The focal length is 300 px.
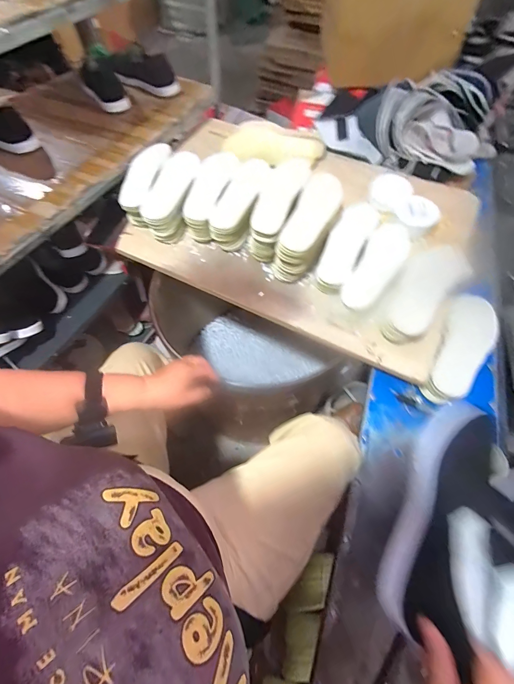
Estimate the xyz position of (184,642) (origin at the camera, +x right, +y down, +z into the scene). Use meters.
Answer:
(-0.049, 0.202, 0.205)

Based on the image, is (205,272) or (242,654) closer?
(242,654)

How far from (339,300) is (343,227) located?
177 mm

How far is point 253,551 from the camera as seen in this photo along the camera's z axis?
0.454 meters

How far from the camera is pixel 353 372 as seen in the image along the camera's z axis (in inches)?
50.49

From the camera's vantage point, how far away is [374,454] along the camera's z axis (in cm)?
57.3

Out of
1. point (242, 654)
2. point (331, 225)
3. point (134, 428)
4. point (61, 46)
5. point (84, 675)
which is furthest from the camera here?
point (61, 46)

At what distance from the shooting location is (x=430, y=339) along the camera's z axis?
62.3cm

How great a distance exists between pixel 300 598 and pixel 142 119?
1.496 metres

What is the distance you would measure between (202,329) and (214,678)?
3.429 ft

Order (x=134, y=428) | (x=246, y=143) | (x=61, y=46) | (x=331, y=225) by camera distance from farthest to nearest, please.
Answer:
(x=61, y=46)
(x=246, y=143)
(x=331, y=225)
(x=134, y=428)

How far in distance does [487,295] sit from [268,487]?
0.697 metres

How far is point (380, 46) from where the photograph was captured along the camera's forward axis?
1.280 metres

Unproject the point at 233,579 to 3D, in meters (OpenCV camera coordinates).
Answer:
(-0.032, 0.331, 0.425)

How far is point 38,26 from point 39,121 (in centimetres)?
50.2

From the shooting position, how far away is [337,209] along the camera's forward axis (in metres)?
0.650

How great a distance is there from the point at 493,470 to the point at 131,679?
1.599 ft

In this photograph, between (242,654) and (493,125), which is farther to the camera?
(493,125)

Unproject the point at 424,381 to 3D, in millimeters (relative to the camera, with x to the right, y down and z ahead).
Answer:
(331, 78, 603)

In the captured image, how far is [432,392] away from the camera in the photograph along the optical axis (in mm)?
601

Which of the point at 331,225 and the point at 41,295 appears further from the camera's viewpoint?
the point at 41,295

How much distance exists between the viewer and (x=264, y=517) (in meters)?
0.483

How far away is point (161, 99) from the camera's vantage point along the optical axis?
93.7 centimetres
